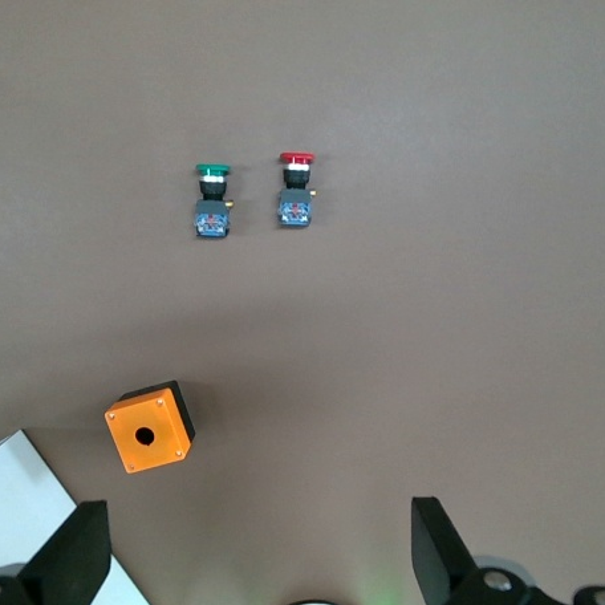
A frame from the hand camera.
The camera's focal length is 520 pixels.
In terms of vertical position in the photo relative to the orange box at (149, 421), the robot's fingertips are further down.
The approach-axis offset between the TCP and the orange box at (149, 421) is 405 mm.
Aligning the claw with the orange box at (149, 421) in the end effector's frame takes 149 mm left and 101 mm down.
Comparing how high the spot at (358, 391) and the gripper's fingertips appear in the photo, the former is higher.
